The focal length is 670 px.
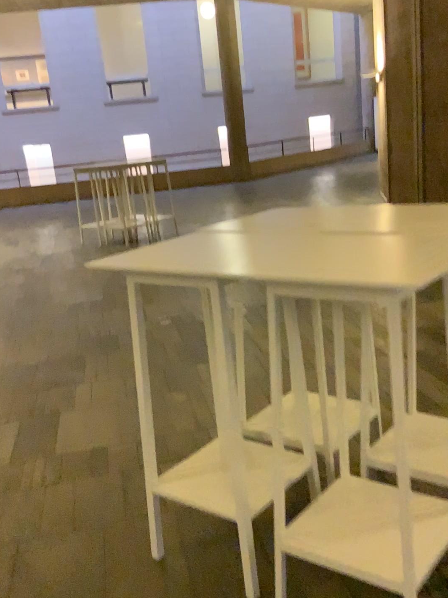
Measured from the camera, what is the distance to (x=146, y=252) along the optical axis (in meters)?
2.35

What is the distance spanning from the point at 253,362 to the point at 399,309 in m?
2.74

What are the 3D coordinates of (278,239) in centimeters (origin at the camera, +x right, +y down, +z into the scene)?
(19, -21, 232)

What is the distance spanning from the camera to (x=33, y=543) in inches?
109

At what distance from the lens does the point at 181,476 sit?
2548mm

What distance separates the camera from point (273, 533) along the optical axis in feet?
7.26

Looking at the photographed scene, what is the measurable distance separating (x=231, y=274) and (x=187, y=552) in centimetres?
123

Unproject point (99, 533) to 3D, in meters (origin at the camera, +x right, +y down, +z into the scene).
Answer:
(-0.52, 0.98, 2.78)

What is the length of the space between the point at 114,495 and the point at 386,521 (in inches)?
54.8

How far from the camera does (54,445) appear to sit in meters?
3.65

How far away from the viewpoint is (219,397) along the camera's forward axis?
8.43 feet

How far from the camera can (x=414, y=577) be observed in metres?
1.87

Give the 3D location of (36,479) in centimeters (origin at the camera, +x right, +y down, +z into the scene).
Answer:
(-92, 89, 330)

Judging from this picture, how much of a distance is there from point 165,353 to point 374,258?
3.10m

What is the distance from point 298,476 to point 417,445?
0.49 metres

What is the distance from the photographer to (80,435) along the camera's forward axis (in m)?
3.73

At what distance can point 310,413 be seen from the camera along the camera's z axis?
2.63 metres
